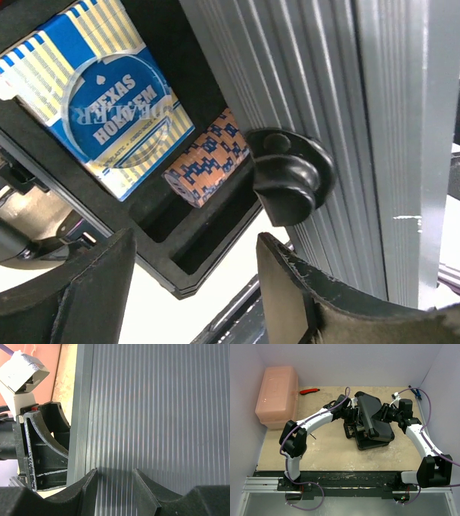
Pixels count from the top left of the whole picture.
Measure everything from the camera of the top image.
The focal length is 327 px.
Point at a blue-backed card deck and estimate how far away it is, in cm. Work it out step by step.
Location: (92, 97)
Endpoints: (38, 29), (168, 155)
Apparent size = √((168 - 38)² + (155 - 29)²) = 181 px
Actual size ≈ 9.1 cm
Distance from the camera = focal length · actual size / apparent size = 327 · 9.1 / 181 = 16.4 cm
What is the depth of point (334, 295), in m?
0.076
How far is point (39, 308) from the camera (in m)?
0.065
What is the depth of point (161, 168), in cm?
21.3
